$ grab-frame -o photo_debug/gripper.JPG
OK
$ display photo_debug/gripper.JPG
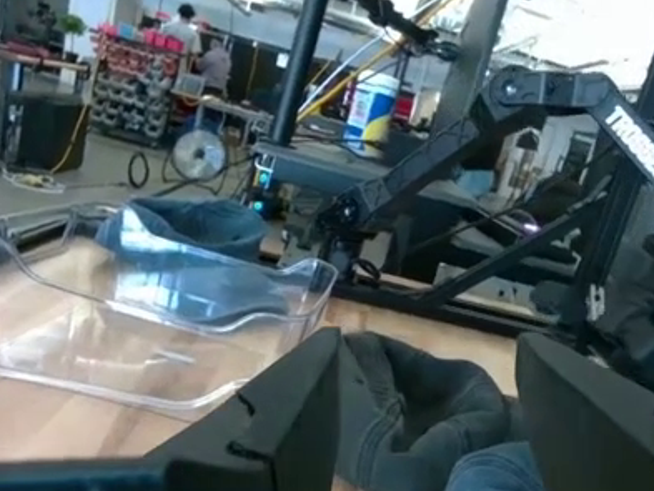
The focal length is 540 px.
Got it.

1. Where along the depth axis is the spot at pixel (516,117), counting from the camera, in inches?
22.2
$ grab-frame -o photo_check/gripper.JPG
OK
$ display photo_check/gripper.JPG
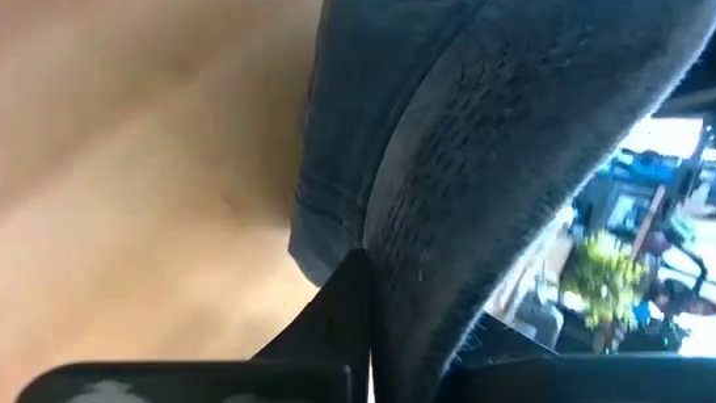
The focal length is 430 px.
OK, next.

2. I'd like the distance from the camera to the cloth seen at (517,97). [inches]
3.0
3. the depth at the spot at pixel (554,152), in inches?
2.6
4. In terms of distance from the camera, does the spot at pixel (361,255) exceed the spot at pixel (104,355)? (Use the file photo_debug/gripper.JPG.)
Yes
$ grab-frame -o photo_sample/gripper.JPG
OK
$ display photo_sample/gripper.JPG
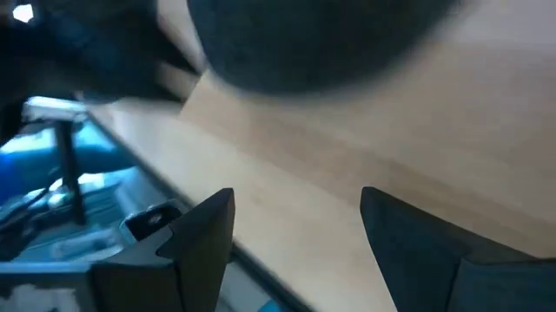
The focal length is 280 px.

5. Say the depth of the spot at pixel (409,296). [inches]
3.0
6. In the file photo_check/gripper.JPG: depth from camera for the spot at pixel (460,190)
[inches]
3.1
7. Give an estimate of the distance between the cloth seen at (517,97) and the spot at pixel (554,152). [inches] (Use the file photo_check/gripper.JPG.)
0.6
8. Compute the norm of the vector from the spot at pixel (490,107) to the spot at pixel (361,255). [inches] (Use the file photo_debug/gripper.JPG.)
9.5
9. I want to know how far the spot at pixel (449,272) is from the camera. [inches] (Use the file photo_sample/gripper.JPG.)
2.4
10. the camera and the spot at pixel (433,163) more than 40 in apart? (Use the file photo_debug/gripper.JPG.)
No
